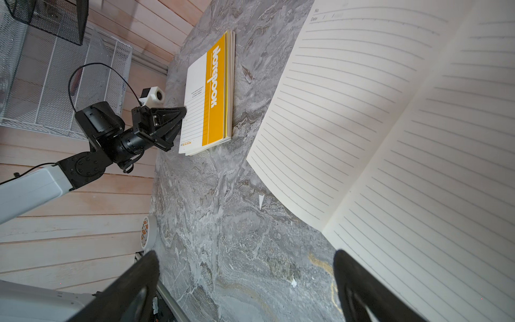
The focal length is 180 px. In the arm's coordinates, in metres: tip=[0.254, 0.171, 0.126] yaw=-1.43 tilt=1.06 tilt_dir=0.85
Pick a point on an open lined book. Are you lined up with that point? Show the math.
Open lined book: at (390, 139)
Where the gripper would land if it went straight down: (342, 239)
Gap right in the image ≈ 0.049 m
Gap up in the image ≈ 0.079 m
Image right, in the arm's axes = (cos(yaw), sin(yaw)) = (cos(-1.43), sin(-1.43)) = (0.140, -0.990)
Image up, in the arm's axes = (-sin(yaw), cos(yaw)) = (0.990, 0.140)
Move = gap right · image right + gap up · image up = 0.049 · (0.140, -0.990) + 0.079 · (0.990, 0.140) = (0.085, -0.037) m
Goal = tip + move = (0.254, 0.171) + (0.085, -0.037) = (0.339, 0.134) m
Length of the move = √(0.085² + (-0.037)²) = 0.093 m
Lined up (within 0.02 m)? 0.093 ≥ 0.02, so no
